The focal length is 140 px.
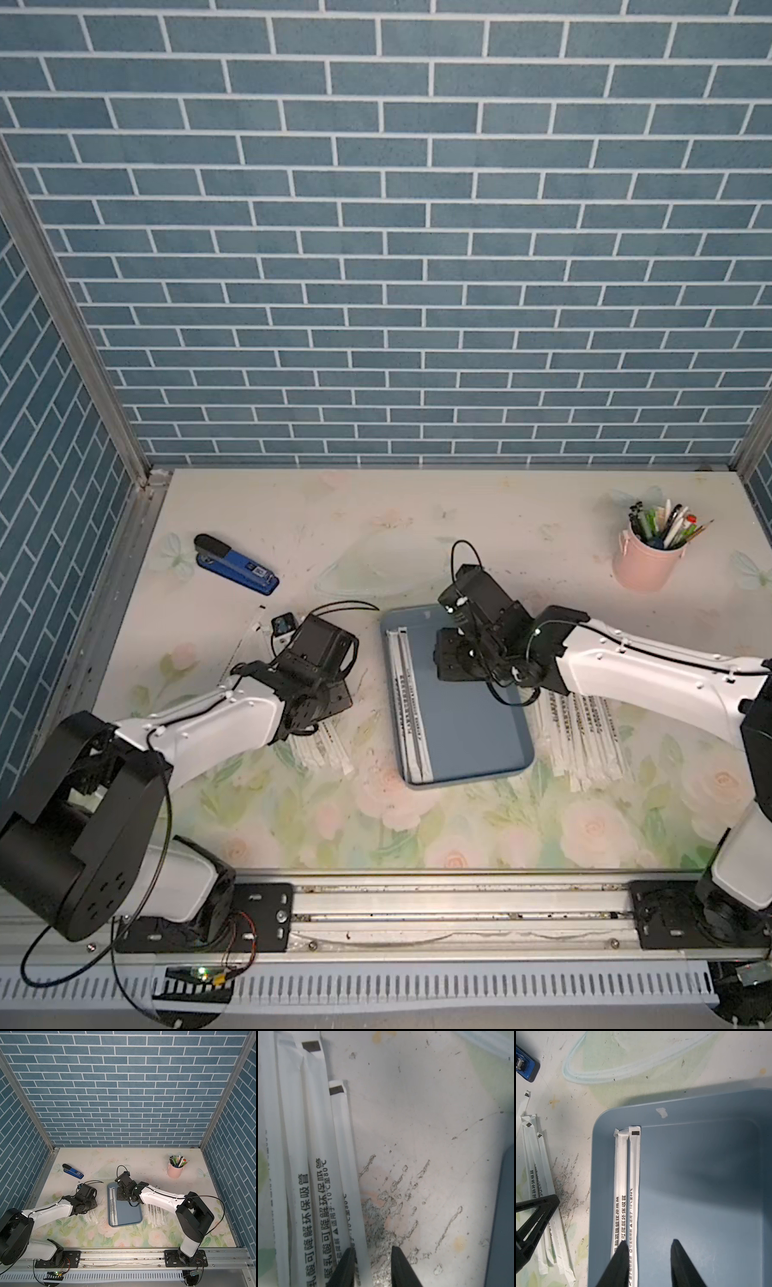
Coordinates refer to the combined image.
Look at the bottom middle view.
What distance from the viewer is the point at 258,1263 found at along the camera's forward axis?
0.082 meters

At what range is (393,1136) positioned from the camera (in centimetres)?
11.1

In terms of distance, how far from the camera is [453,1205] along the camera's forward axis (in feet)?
0.399

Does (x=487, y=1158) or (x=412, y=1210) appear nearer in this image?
(x=412, y=1210)

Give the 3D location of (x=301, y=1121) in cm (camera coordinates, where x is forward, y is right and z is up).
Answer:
(9.3, -5.7, 2.3)

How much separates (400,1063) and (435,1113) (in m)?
0.045

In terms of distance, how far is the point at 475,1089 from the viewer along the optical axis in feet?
0.435

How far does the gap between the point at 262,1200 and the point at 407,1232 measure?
104mm

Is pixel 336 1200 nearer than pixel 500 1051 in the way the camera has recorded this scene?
Yes

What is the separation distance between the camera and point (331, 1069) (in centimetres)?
10.1

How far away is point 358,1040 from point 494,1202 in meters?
0.164

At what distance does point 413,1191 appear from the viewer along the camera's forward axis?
11.3 cm

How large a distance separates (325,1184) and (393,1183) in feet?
0.162

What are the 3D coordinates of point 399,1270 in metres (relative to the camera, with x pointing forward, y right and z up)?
(0.069, 0.007, -0.051)

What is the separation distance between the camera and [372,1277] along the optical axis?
100 millimetres

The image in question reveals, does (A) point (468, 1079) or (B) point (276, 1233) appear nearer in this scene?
(B) point (276, 1233)

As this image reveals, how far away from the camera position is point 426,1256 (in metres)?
0.113
